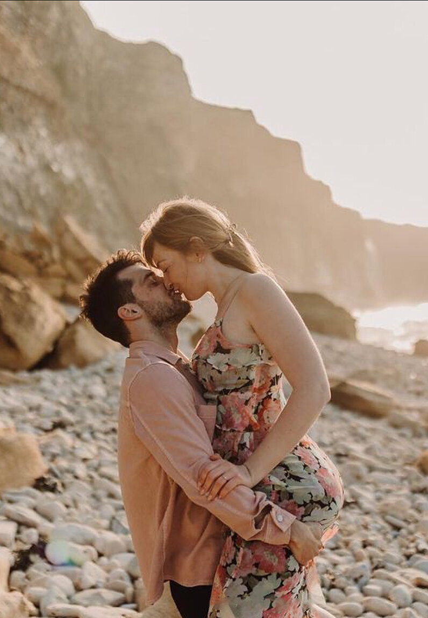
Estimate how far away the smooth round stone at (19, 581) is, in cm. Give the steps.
Opposite edges: (18, 571), (18, 590)
Actual span ≈ 10.7 cm
Apparent span = 590 - 571 = 19 px
Focal length ≈ 610 px
Distance from the camera = focal length * actual span / apparent span = 610 * 10.7 / 19 = 343.5 cm
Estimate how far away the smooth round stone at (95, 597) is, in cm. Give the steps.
Opposite edges: (72, 597), (125, 597)
Actual span ≈ 29.8 cm
Apparent span = 125 - 72 = 53 px
Distance from the camera = focal length * actual span / apparent span = 610 * 29.8 / 53 = 343.0 cm
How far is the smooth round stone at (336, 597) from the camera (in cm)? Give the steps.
Opposite edges: (327, 596), (345, 596)
Actual span ≈ 11.5 cm
Apparent span = 345 - 327 = 18 px
Distance from the camera = focal length * actual span / apparent span = 610 * 11.5 / 18 = 389.7 cm
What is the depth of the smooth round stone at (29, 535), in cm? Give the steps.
Opposite edges: (17, 537), (38, 537)
Actual span ≈ 13.5 cm
Apparent span = 38 - 17 = 21 px
Distance from the camera = focal length * actual span / apparent span = 610 * 13.5 / 21 = 392.1 cm
